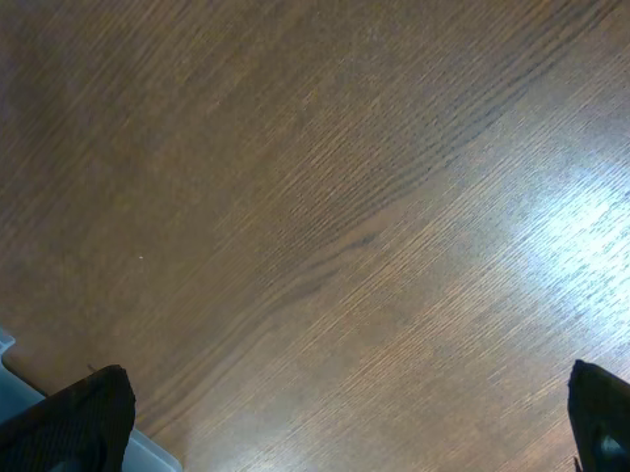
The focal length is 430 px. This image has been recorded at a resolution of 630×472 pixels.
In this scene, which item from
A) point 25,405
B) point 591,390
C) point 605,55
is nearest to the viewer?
point 591,390

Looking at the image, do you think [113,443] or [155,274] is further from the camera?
[155,274]

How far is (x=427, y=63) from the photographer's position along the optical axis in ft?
0.871

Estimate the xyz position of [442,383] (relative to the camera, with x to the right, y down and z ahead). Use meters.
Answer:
(0.099, 0.114, 0.325)

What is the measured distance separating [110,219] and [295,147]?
13.9cm

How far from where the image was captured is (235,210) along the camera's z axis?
296 mm

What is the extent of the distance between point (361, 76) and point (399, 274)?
137 millimetres

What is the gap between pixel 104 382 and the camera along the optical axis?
87mm

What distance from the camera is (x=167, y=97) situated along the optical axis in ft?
0.912

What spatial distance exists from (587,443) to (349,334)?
236 mm

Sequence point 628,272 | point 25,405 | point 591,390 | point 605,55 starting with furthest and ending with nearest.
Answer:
point 25,405
point 628,272
point 605,55
point 591,390

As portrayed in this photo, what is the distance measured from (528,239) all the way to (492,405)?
0.449ft

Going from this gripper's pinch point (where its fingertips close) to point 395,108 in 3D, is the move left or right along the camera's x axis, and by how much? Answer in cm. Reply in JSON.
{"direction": "right", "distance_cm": 4.8}

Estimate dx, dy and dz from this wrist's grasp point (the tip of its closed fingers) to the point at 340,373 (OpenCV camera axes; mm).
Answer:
(16, 70, 231)

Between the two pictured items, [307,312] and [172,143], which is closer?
[172,143]

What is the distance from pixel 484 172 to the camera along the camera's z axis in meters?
0.282

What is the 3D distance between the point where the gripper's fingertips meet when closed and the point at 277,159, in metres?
0.211

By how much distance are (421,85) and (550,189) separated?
0.113m

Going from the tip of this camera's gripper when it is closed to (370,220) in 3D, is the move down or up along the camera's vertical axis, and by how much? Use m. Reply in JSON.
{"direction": "up", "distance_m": 0.045}

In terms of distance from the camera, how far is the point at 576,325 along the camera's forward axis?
30.7 cm

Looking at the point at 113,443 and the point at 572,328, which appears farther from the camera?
the point at 572,328

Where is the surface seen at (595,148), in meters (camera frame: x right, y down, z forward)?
(0.188, -0.058, 0.274)

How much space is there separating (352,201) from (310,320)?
9.4 cm

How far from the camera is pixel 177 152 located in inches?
11.30

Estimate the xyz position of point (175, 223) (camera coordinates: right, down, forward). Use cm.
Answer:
(-9.7, -0.9, 30.0)

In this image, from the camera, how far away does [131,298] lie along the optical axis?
316 millimetres

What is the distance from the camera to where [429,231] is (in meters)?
0.294
